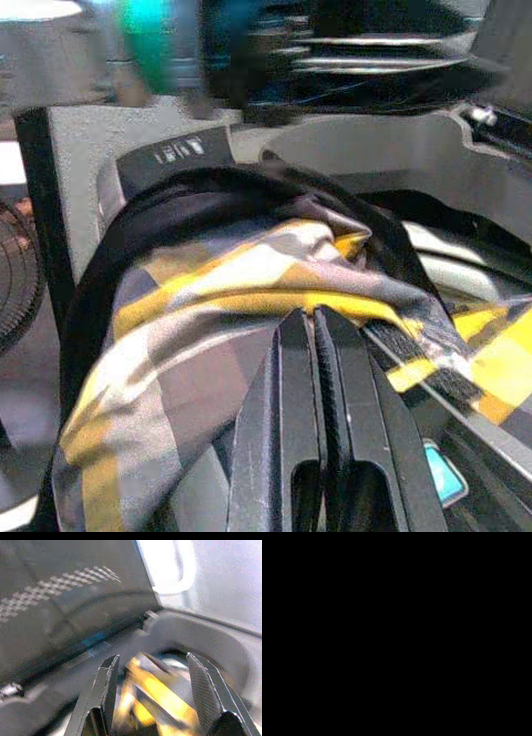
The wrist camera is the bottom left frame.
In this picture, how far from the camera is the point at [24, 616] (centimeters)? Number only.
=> 31.9
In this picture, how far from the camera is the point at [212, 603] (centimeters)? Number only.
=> 71.5
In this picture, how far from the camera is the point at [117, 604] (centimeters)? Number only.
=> 39.5
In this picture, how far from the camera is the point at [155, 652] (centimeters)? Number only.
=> 43.8
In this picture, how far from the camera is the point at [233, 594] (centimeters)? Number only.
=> 60.5
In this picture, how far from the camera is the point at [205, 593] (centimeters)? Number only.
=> 71.9
